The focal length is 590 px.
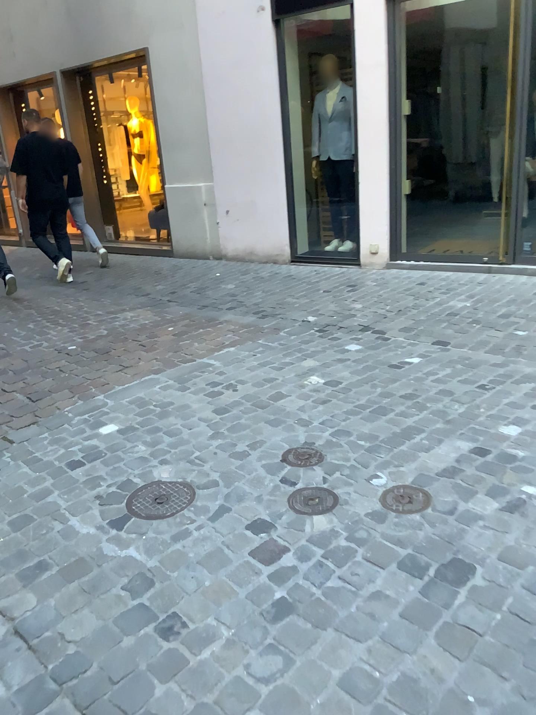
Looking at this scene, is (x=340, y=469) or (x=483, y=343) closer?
(x=340, y=469)

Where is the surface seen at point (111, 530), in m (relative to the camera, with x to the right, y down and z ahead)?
(-0.53, 0.62, 2.05)

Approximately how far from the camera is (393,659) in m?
1.47

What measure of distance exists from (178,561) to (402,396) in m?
1.47

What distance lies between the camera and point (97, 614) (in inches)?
66.9

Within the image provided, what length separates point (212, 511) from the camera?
211cm

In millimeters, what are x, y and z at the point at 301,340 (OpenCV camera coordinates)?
(226, -58, 3871)

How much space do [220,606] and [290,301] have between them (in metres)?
3.42

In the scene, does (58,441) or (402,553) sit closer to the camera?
(402,553)

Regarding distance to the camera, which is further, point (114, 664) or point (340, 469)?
point (340, 469)

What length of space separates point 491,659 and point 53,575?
1.29 meters

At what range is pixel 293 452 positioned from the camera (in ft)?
8.05

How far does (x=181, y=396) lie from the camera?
311 centimetres

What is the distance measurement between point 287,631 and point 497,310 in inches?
129

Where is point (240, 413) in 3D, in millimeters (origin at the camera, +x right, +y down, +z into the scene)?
(-128, 306, 2859)

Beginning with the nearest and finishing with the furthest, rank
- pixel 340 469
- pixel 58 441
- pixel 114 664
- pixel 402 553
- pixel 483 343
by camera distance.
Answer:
pixel 114 664
pixel 402 553
pixel 340 469
pixel 58 441
pixel 483 343

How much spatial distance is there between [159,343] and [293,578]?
249cm

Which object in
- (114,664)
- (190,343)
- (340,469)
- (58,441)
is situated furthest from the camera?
(190,343)

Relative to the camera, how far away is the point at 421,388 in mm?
2992

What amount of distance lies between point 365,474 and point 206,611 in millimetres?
838

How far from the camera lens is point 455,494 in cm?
208

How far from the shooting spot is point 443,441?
244 cm

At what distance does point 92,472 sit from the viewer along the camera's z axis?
244cm
